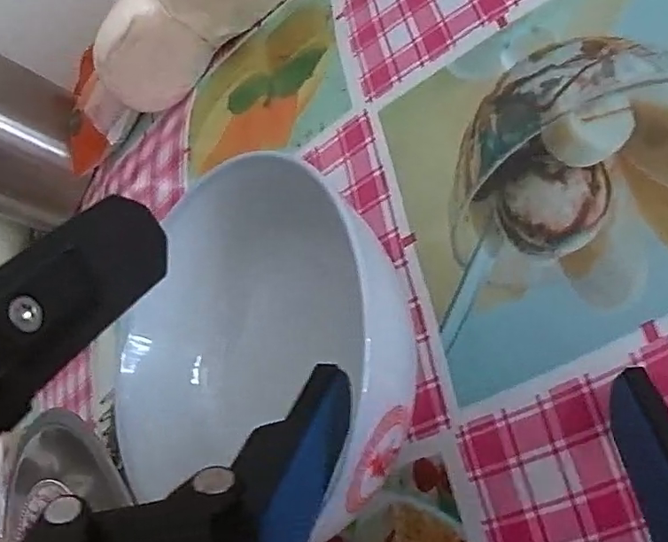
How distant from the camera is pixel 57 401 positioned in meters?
0.38

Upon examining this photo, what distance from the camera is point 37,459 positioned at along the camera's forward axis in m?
0.23

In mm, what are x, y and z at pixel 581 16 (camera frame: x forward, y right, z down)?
(150, 77, -84)

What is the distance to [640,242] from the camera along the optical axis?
0.12 meters

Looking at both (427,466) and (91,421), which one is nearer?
(427,466)

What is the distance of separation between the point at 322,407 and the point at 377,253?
0.04 metres

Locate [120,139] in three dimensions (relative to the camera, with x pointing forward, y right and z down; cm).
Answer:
(38.5, -16.6, -9.4)

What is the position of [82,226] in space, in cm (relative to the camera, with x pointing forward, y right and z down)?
(9.0, -4.5, -0.7)

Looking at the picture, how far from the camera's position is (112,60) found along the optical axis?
296 mm

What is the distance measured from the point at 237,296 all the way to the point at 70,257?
100mm

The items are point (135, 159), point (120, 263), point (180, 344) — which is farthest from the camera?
point (135, 159)

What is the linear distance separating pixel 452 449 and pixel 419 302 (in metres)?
0.05

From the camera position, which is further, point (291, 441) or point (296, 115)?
point (296, 115)

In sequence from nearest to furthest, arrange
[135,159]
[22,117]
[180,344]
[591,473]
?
[591,473], [180,344], [135,159], [22,117]

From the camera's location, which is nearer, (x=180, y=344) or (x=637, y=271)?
(x=637, y=271)

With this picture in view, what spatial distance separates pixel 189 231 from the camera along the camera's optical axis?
7.00 inches

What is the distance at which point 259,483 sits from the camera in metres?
0.09

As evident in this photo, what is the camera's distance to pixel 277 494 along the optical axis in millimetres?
84

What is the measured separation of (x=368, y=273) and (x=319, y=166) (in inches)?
4.58

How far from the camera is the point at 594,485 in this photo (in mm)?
116

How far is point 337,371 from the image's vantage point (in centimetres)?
10.7

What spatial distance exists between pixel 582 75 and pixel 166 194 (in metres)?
0.24

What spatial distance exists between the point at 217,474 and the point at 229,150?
0.21 m
